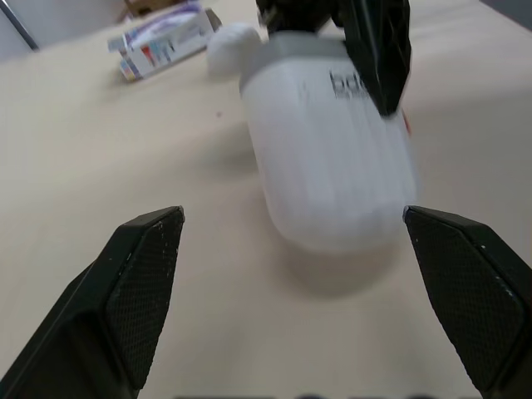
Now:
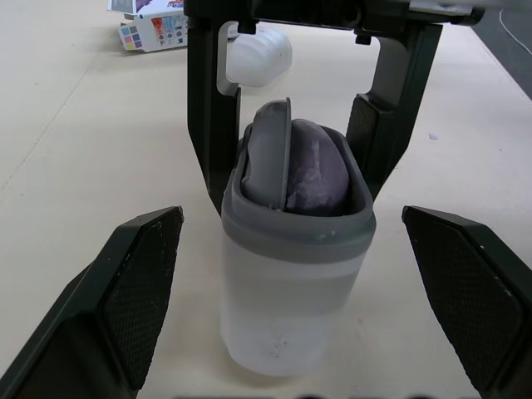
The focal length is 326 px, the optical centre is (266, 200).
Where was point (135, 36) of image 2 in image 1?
[131, 66]
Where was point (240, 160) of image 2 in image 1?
moved
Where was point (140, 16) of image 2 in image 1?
[132, 49]
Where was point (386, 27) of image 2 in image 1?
moved
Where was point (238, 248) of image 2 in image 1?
moved
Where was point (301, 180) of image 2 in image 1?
moved
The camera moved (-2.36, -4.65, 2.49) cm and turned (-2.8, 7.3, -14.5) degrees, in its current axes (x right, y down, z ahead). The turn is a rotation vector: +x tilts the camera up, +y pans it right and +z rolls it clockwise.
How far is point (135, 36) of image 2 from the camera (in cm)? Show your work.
Same point in image 1: (131, 66)
Lens distortion: small
Corrected for the turn = (131, 66) rotated by (2.8, -7.3, 14.5) degrees = (120, 1)
Parallax in y = 1 − 36 = -35 px
Pixels from centre = 1 − 200 = -199 px
Depth = (focal length × move down − pixels from centre × move ahead) / parallax = (326 × (-4.65) − (-199) × 2.49) / (-35) = (-1515.9 − (-495.51)) / (-35) = -1020.39 / (-35) = 29.2 cm
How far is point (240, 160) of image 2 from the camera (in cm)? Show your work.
Same point in image 1: it moved, so can't triangulate
Depth by eye ≈ 9.6 cm
